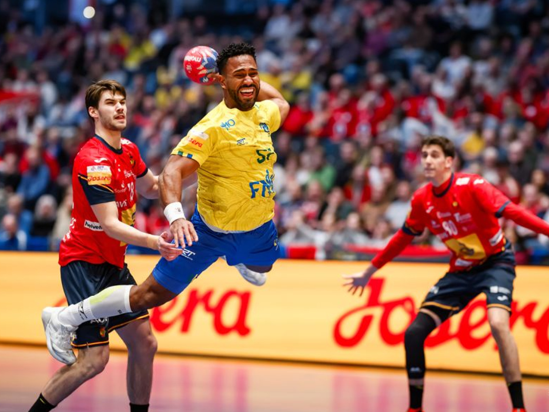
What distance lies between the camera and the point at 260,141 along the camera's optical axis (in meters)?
15.6

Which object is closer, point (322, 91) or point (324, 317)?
point (324, 317)

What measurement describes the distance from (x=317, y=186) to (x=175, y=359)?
6.41m

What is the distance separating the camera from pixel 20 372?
79.3 ft

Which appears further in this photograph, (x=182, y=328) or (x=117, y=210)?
(x=182, y=328)

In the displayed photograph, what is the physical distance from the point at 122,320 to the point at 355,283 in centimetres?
413

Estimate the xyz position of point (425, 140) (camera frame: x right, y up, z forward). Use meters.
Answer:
(1.31, 0.57, 18.15)

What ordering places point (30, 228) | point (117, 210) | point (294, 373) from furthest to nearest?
point (30, 228) → point (294, 373) → point (117, 210)

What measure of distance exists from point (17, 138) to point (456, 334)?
20.0 metres

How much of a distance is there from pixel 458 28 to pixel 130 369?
24199mm

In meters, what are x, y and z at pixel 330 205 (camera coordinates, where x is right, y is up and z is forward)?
(0.86, 0.01, 32.07)

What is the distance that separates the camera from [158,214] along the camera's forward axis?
112 feet

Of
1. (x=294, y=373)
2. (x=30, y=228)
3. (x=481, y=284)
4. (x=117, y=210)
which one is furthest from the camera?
(x=30, y=228)

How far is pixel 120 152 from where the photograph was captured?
51.1ft

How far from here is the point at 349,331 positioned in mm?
26100

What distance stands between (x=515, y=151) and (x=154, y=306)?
1703 centimetres

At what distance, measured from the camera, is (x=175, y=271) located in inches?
607

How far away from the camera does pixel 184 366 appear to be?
2589cm

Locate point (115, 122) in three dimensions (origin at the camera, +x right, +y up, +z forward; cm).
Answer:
(-116, 61, 1535)

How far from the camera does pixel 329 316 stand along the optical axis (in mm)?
26520

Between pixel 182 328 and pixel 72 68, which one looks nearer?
pixel 182 328

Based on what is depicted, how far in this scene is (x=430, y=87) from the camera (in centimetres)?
3620

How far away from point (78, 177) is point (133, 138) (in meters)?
26.0
